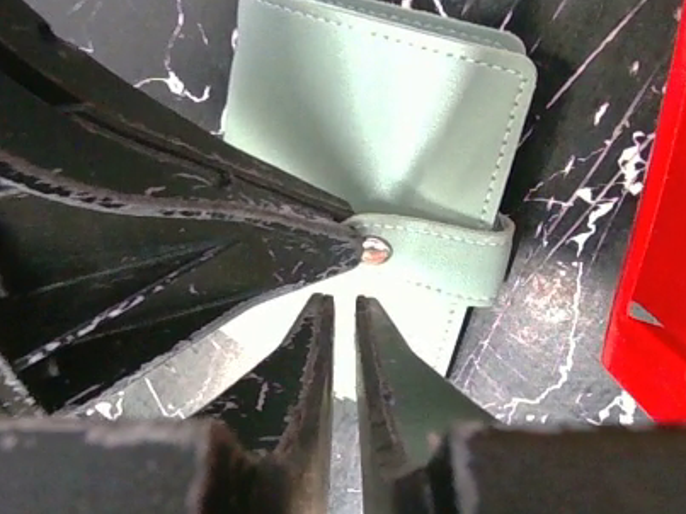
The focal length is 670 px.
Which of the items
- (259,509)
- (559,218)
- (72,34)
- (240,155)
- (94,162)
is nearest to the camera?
(259,509)

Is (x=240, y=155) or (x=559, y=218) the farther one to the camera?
(x=559, y=218)

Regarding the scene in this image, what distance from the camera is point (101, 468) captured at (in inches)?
1.34

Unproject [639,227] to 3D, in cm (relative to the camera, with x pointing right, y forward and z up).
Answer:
(5.5, 12.3, 0.6)

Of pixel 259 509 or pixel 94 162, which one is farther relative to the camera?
pixel 94 162

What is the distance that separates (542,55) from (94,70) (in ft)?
0.318

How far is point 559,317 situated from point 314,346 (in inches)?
3.31

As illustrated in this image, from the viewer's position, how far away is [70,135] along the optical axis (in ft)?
0.348

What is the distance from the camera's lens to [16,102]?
97 millimetres

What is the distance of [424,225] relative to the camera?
0.524 ft

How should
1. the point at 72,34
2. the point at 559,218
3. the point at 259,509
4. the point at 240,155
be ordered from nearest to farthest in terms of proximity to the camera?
the point at 259,509 < the point at 240,155 < the point at 559,218 < the point at 72,34

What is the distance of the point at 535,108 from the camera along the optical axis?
156mm

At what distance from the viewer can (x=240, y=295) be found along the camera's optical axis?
155mm

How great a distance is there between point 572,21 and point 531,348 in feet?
0.275

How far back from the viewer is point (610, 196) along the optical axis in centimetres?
15.5

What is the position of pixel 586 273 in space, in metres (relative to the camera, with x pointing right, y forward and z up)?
(0.060, 0.164, -0.004)

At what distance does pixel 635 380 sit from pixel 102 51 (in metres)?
0.181

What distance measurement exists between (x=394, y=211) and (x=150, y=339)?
0.064m

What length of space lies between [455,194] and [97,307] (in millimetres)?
82

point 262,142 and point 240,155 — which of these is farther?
point 262,142

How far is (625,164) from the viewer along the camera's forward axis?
0.495ft

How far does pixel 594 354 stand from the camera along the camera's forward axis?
6.72 inches

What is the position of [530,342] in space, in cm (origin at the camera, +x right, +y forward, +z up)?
(5.0, 17.8, -2.3)
